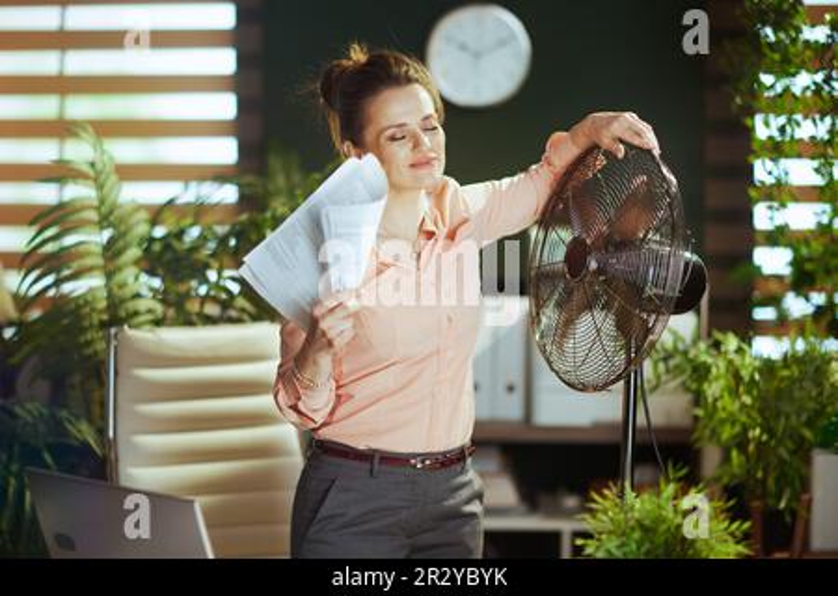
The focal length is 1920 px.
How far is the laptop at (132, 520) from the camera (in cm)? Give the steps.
Edge pixels: (36, 514), (202, 514)
Actual span: about 29.0 cm
Span in the image = 202 - 36 = 166 px
Distance = focal length * actual span / span in the image = 1920 * 29.0 / 166 = 335.4 cm
